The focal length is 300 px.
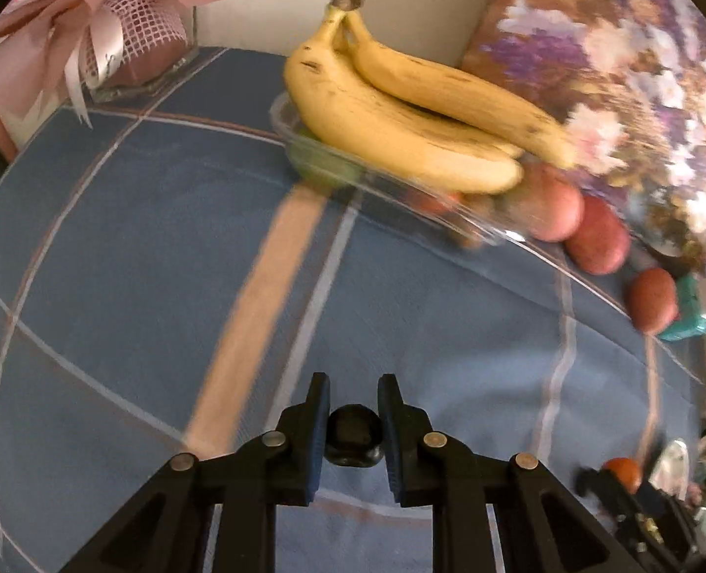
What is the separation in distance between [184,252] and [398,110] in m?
0.176

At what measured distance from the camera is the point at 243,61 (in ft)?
0.895

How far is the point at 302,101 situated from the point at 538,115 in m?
0.156

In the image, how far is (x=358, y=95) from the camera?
17.0 cm

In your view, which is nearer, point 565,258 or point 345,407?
point 345,407

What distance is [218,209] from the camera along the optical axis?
0.193m

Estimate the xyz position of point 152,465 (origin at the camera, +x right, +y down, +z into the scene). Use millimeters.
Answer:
(-118, 104, 126)

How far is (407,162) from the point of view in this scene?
0.534 feet

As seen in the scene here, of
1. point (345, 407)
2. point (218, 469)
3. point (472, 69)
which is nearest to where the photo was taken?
point (218, 469)

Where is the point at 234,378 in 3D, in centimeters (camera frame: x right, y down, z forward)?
(-6.7, 5.2, 15.7)

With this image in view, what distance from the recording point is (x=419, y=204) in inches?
7.37

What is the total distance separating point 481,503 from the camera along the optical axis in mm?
46

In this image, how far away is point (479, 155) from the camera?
0.550 feet

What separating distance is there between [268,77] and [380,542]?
1.376 ft

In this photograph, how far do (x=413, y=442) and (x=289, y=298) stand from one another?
0.419 feet

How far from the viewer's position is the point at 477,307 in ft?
0.669

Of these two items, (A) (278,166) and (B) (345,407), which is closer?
(B) (345,407)

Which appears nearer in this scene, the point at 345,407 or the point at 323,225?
the point at 345,407

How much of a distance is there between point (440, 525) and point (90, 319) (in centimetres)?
22.1

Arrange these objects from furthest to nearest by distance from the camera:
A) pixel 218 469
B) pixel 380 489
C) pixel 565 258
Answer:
1. pixel 565 258
2. pixel 380 489
3. pixel 218 469

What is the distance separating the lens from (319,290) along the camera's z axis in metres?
0.187

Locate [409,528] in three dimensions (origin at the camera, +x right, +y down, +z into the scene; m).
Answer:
(0.036, 0.150, 0.141)

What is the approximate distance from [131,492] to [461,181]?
0.283 meters
